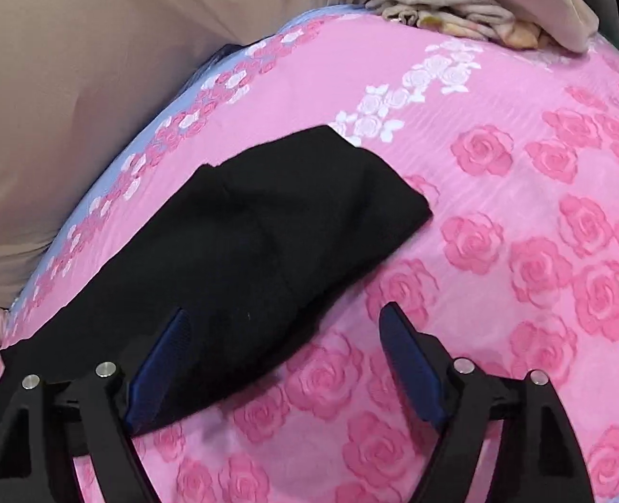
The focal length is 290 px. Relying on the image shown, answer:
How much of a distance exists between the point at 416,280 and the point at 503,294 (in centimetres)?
4.2

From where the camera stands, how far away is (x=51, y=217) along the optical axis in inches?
17.51

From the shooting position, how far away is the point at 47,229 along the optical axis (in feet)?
1.520

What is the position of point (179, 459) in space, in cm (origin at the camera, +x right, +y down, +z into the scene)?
(-7.0, 12.2, 12.4)

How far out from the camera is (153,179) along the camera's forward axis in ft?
1.058

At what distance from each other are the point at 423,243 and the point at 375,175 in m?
0.046

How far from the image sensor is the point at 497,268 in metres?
0.110

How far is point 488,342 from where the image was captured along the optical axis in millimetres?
99

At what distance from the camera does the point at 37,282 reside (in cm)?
43.9

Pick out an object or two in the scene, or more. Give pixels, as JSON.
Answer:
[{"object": "pants", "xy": [285, 224]}]

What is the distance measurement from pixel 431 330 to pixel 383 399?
1.37 inches

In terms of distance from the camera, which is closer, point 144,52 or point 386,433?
point 386,433

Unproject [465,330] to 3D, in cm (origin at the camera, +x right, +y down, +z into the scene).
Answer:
(6.5, 3.3, 10.6)

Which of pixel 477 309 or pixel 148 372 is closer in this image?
pixel 148 372

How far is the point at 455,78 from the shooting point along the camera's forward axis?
171 mm

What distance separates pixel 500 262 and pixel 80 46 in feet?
1.797

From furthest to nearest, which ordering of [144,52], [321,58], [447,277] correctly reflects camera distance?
[144,52]
[321,58]
[447,277]

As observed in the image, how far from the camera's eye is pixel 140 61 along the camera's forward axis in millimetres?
347
